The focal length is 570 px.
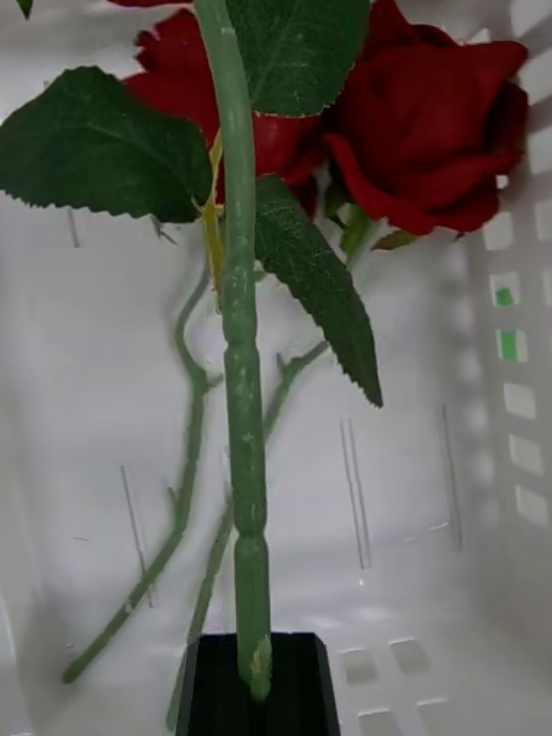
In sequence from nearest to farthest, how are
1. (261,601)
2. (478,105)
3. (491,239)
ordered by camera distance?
1. (261,601)
2. (478,105)
3. (491,239)

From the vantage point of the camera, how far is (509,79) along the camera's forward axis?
218 mm

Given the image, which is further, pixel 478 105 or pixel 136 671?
pixel 136 671

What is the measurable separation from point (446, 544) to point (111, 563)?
0.536 feet

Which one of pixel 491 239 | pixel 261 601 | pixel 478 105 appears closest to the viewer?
pixel 261 601

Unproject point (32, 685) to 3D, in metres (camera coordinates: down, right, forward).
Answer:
(0.143, -0.110, 0.251)

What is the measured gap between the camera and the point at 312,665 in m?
0.093

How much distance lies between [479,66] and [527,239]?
6.9cm

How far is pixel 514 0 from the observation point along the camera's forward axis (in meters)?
0.214

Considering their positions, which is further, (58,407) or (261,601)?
(58,407)

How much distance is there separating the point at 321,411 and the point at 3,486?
15.0 centimetres

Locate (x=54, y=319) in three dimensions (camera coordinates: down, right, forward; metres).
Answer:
(-0.022, -0.101, 0.256)

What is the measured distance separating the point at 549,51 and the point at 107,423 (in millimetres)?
229

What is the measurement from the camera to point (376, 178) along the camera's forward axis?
215 millimetres

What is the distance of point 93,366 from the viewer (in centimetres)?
26.0

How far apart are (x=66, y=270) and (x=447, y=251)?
0.575 ft

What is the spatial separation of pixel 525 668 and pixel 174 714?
15.6 centimetres

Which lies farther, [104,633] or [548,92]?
[104,633]

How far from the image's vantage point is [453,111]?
0.665 ft

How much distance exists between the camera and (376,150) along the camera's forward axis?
0.212 meters

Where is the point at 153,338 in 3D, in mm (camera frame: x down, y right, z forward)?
(-13, -56, 261)

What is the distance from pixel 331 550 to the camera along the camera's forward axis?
0.919 feet

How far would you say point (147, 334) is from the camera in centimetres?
26.1
